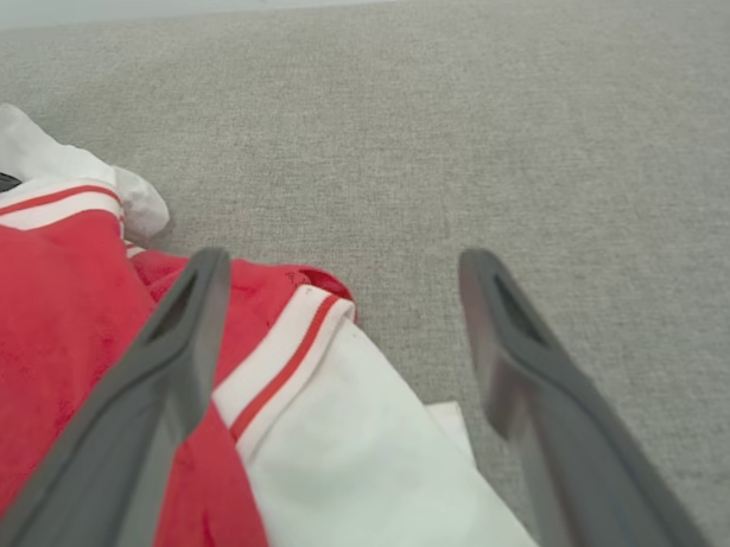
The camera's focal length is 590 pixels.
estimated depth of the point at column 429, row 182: 0.246m
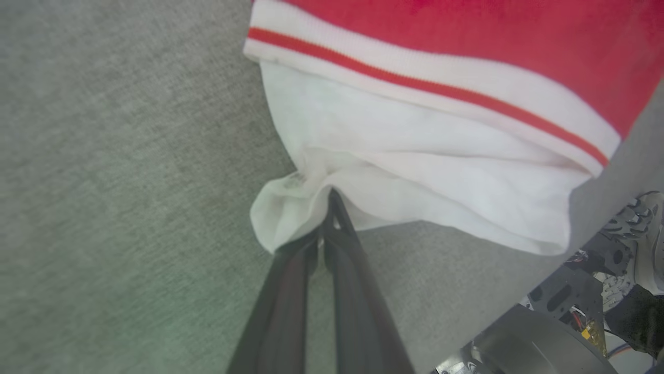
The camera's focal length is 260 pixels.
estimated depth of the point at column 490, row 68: 0.094m
